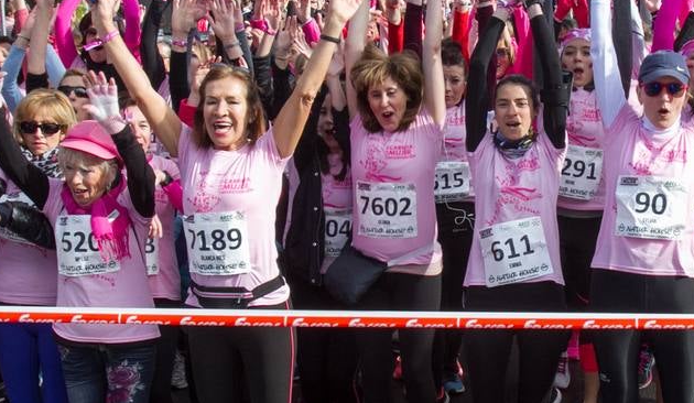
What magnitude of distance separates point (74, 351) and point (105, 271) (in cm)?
33

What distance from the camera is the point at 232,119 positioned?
3934mm

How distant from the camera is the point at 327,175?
4.77 meters

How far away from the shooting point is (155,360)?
4297mm

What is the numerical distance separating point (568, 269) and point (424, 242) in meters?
0.85

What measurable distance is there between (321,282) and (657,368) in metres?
1.46

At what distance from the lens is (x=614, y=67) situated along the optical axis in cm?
408

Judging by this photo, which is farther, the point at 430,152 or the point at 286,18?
the point at 286,18

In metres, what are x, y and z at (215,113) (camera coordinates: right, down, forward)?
(-0.47, -0.32, 3.92)

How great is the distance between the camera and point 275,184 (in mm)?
4055

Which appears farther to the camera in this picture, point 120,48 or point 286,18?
point 286,18

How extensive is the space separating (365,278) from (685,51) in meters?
1.77

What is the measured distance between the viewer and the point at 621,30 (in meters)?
4.64

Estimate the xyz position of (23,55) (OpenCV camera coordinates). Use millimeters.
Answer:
(-1560, -722, 5357)

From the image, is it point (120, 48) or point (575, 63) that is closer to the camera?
point (120, 48)

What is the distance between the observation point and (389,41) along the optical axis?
5.49 m

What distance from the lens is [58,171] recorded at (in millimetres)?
4254

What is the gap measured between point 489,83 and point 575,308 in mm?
1206

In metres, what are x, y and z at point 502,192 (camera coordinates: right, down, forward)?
(0.61, -0.04, 4.05)

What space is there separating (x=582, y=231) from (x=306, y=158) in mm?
1319

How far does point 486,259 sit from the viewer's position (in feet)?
13.3
